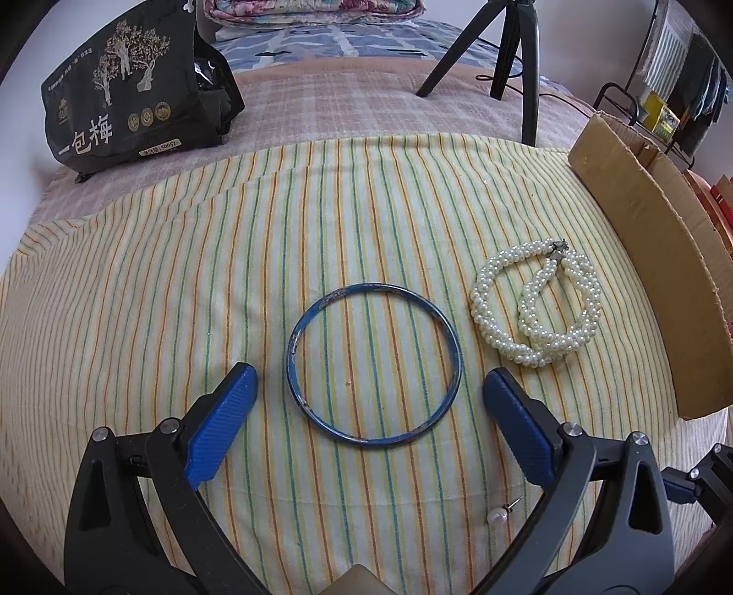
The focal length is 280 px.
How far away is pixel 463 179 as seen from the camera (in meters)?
0.16

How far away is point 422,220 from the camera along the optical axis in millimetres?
145

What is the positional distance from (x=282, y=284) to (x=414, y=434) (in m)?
0.08

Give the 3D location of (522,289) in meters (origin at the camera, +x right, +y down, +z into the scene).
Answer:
(0.078, 0.000, 0.128)

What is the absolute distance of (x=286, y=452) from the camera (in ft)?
0.29

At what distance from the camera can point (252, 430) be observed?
0.304 feet

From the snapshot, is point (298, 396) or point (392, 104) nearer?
point (298, 396)

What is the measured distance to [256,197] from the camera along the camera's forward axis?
0.15 m

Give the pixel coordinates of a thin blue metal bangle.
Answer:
(374,364)

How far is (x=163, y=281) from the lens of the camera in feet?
0.39

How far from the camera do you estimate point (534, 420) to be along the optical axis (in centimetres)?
6.8

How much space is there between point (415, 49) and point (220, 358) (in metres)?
0.64

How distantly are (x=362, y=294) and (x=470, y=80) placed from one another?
0.36 m

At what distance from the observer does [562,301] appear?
0.13 m

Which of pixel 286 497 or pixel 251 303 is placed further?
pixel 251 303

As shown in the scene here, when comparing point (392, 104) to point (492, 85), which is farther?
point (492, 85)

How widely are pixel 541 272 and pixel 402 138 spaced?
129mm

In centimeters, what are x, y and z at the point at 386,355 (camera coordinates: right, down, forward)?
(0.7, 2.6, 11.1)
